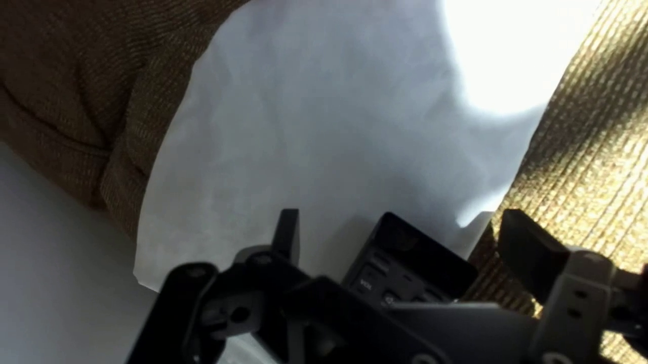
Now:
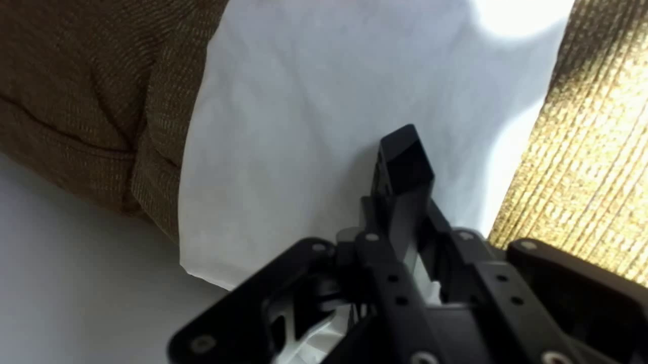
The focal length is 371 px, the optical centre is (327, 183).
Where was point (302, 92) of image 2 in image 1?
[278, 130]
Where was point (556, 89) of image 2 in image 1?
[524, 175]
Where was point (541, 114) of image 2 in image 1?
[506, 198]
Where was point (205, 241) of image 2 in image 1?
[161, 257]
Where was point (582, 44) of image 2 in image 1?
[556, 135]
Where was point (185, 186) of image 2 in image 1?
[150, 199]
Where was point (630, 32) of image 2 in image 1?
[603, 131]
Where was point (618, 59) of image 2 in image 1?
[588, 157]
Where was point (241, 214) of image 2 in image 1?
[200, 237]
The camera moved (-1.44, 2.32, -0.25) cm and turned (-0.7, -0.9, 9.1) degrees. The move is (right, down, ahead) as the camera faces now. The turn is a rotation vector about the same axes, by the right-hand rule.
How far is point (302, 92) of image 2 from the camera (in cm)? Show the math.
Match in image 1: (278, 130)
Lens distortion: small
Corrected for the turn = (278, 130) rotated by (0.7, 0.9, -9.1) degrees = (276, 133)
Disparity in y = 133 - 92 = 41 px
Pixels from centre = 133 - 183 = -50 px
Depth = (focal length * move down - pixels from centre * move ahead) / disparity = (371 * 2.32 - (-50) * (-0.25)) / 41 = (860.72 - 12.5) / 41 = 848.22 / 41 = 20.7 cm
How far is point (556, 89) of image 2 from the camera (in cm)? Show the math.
Match in image 1: (524, 175)
Lens distortion: small
Corrected for the turn = (524, 175) rotated by (0.7, 0.9, -9.1) degrees = (528, 139)
Disparity in y = 139 - 89 = 50 px
Pixels from centre = 139 - 183 = -44 px
Depth = (focal length * move down - pixels from centre * move ahead) / disparity = (371 * 2.32 - (-44) * (-0.25)) / 50 = (860.72 - 11) / 50 = 849.72 / 50 = 17.0 cm
